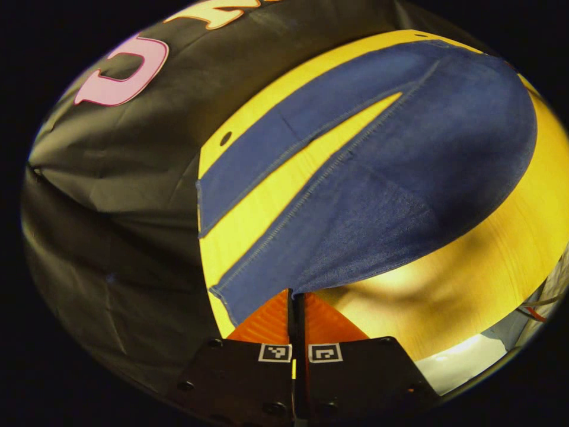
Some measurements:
Q1. Quick one: depth of point (220, 172)?
A1. Its depth is about 46.2 cm.

Q2. Which lies at a shorter distance from the camera: point (228, 107) or point (149, 249)?
A2. Point (228, 107) sits closer.

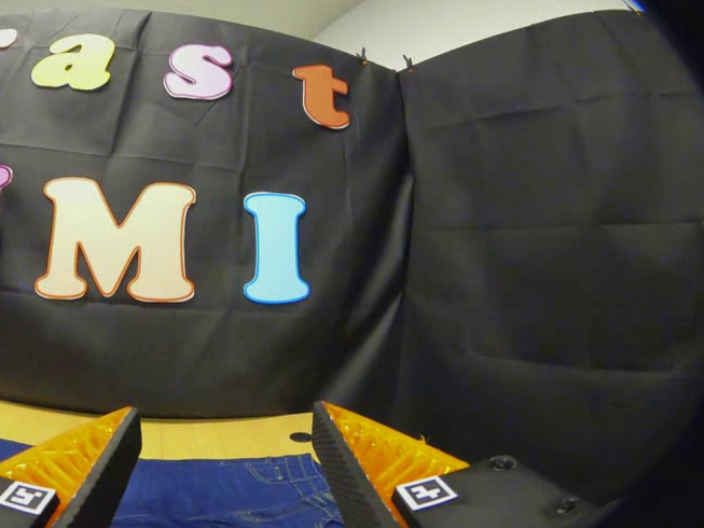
Q3. Quick one: depth of point (141, 106)?
A3. Its depth is about 64.4 cm.

Q4. Which lies at a shorter distance from the camera: point (254, 208) or point (353, 263)?
A4. Point (254, 208) sits closer.

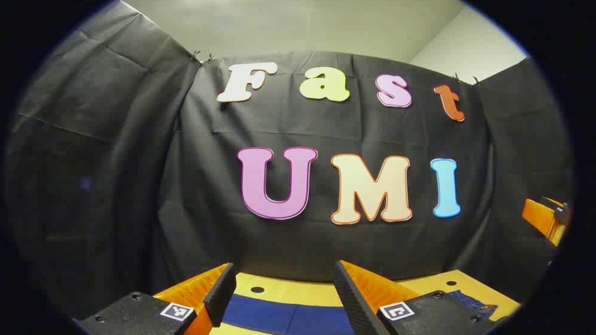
Q5. Quick one: depth of point (359, 219)?
A5. Its depth is about 72.6 cm.

Q6. Which lies at a shorter distance from the camera: point (179, 121) or point (401, 245)?
A6. Point (401, 245) sits closer.

